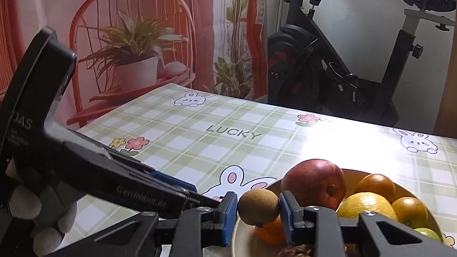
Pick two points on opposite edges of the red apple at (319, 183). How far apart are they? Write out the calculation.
True size ≈ 6.2 cm
Endpoints: (281, 179), (345, 186)
Size in pixels = √((345 - 281)² + (186 - 179)²) = 64 px
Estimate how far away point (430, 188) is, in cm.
27.4
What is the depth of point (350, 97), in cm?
99.4
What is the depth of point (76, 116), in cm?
59.8
